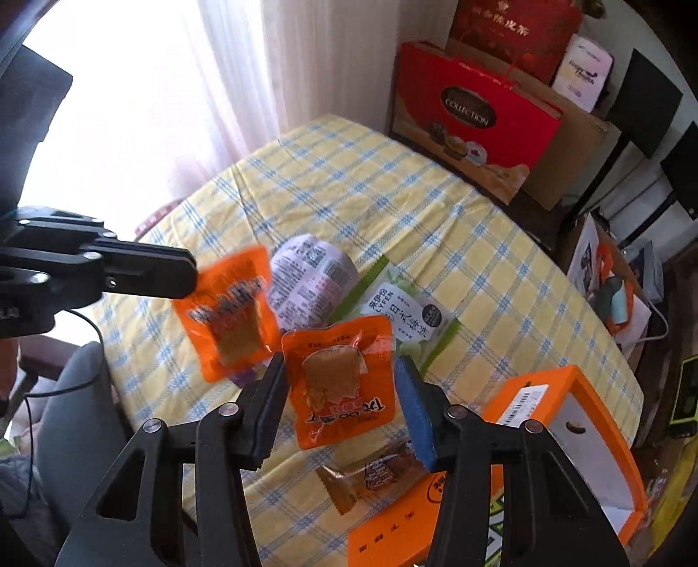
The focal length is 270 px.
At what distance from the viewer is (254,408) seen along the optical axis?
0.253ft

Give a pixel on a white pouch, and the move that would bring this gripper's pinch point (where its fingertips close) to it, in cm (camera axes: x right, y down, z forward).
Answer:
[306,279], offset (-2.4, -4.3, 4.0)

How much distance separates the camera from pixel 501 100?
0.31 m

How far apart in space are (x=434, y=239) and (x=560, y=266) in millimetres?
391

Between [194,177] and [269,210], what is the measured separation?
0.35 metres

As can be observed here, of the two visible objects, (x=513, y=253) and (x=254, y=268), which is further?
(x=513, y=253)

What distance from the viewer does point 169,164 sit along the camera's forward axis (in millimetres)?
391

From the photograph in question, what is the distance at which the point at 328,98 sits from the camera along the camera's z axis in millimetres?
320

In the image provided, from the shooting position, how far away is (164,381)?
0.16m

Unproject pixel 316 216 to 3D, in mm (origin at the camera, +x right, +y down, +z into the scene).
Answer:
(-22, -62, 220)

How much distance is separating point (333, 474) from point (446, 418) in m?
0.11

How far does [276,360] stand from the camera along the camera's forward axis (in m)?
0.11

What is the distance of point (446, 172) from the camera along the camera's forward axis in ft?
0.82

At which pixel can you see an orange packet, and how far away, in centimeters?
[343,380], 12.6 centimeters

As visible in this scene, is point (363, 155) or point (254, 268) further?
point (363, 155)

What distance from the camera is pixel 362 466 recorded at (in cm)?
14.5

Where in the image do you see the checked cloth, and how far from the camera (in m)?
(436, 210), 0.229 m

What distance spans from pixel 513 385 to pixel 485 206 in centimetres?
17.6

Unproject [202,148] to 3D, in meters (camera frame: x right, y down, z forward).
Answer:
(-0.251, -0.254, 0.389)

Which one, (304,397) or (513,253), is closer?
(304,397)

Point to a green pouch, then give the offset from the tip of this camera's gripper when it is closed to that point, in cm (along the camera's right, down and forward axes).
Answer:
(410, 319), offset (4.6, -1.7, 4.9)

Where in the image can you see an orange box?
[567, 419]
